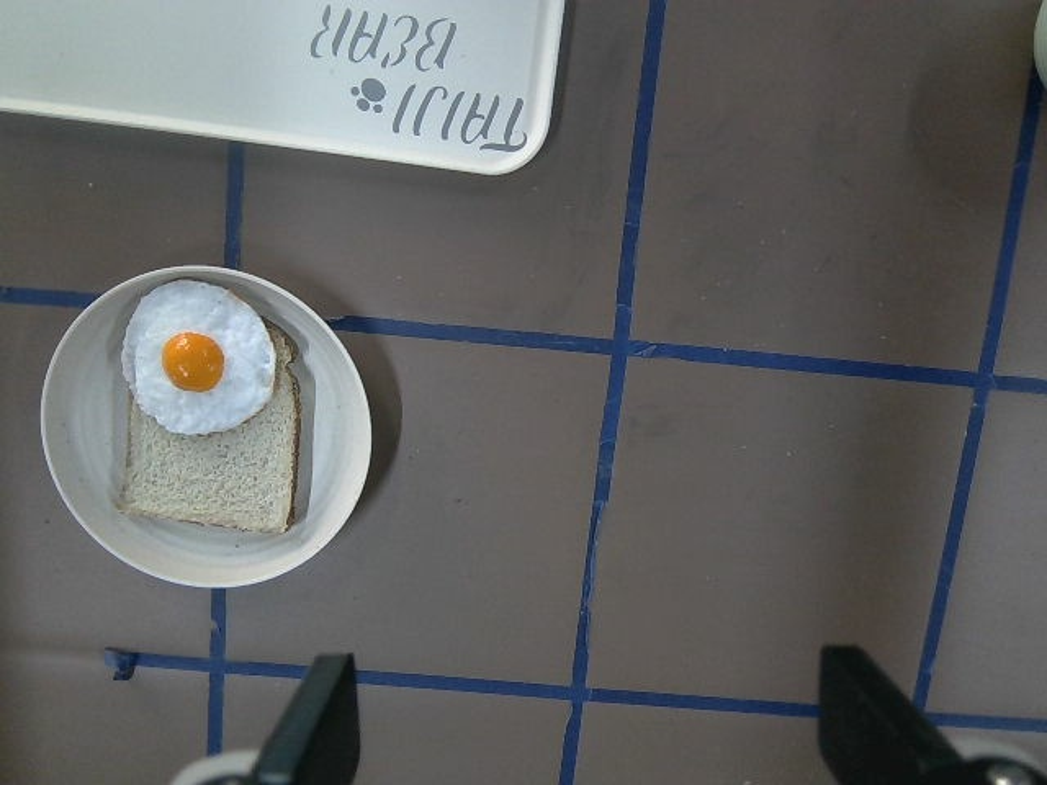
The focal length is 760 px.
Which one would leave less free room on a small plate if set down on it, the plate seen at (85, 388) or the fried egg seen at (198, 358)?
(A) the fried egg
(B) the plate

(B) the plate

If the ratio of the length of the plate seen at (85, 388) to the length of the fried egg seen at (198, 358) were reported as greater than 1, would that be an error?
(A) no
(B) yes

(A) no

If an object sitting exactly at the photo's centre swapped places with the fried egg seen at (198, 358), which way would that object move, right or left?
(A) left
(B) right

(A) left

